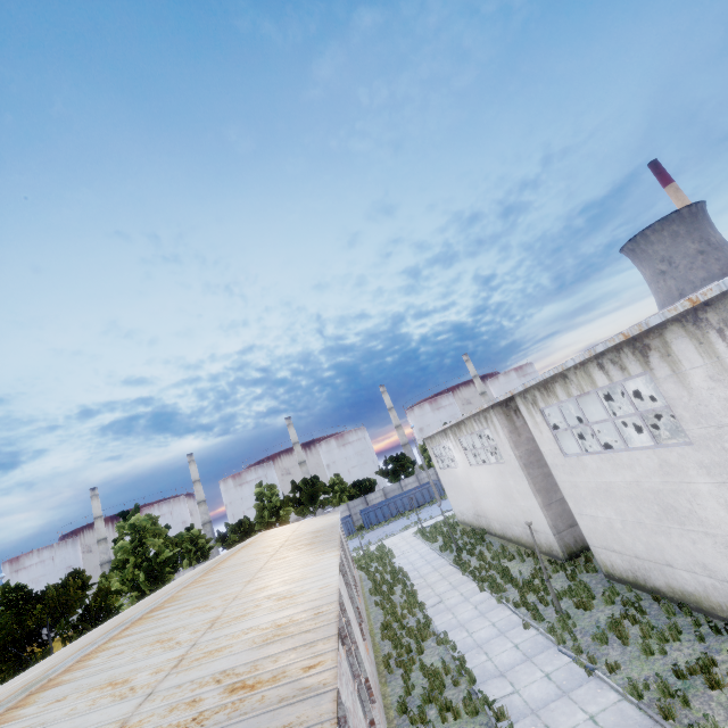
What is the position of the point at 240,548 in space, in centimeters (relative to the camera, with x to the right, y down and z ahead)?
(-741, 1110, 2186)

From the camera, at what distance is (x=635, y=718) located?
834 centimetres

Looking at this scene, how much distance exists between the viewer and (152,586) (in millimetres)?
28875

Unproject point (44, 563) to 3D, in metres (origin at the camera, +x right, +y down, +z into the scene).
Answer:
(-67.71, 42.37, 77.25)

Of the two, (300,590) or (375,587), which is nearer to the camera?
(300,590)

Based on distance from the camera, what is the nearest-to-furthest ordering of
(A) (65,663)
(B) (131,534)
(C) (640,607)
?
(A) (65,663), (C) (640,607), (B) (131,534)

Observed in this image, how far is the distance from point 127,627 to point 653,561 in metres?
16.1

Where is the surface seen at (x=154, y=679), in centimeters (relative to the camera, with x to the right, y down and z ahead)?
(-360, 541, 624)

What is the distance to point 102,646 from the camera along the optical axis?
9.02m

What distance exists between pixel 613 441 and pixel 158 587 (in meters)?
33.8

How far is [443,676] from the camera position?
39.3 ft

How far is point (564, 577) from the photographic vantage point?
1588 cm

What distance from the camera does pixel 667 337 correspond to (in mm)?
8891

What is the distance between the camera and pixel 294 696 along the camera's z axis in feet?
15.1

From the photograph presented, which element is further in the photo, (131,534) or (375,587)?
(131,534)

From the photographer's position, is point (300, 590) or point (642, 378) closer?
point (300, 590)

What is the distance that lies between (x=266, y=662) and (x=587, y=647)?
422 inches

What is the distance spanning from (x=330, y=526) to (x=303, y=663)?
55.0 ft

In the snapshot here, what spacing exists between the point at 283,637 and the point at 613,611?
1198 cm

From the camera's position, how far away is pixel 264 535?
26344 millimetres

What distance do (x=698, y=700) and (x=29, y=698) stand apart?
1396 cm

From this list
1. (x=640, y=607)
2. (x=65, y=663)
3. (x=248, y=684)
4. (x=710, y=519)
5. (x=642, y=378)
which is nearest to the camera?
(x=248, y=684)

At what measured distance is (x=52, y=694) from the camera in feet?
22.2
